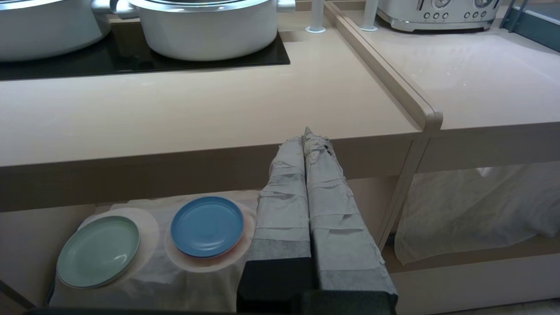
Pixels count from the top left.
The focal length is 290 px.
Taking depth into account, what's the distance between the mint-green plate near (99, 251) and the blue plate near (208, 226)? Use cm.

27.5 centimetres.

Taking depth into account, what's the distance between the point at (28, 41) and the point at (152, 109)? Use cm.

35.9 centimetres.

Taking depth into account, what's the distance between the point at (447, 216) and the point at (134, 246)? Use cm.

82.7 centimetres.

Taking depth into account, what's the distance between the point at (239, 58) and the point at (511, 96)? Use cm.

52.9 centimetres.

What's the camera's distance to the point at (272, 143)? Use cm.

41.1 centimetres.

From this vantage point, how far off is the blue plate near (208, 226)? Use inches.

30.6 inches.

